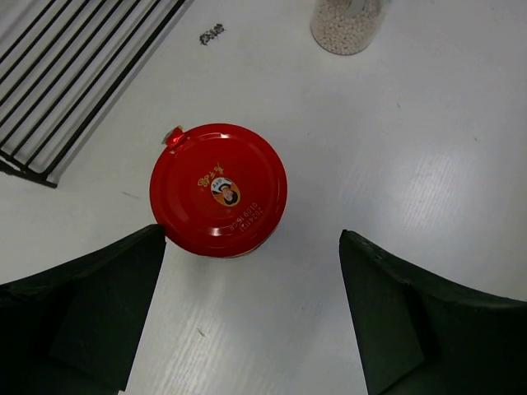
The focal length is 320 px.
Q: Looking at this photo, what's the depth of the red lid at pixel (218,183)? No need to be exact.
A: ~15 centimetres
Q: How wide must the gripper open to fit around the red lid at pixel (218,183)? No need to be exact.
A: ~6 centimetres
